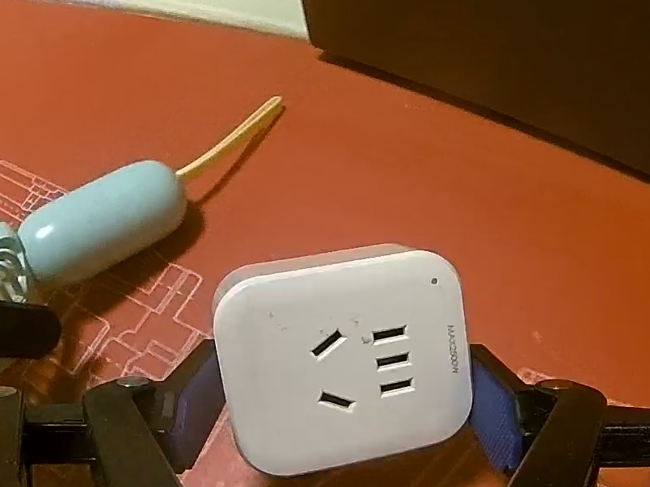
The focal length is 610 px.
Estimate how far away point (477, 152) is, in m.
0.243
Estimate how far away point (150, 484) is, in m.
0.066
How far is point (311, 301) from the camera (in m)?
0.113
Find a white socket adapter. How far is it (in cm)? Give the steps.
Pixel: (343, 354)
Edges: (222, 378), (466, 338)
Size in the image = √((466 - 222)² + (378 - 338)²) = 247 px
Real size ≈ 4.9 cm
Distance = focal length × real size / size in the image = 610 × 4.9 / 247 = 12.1 cm
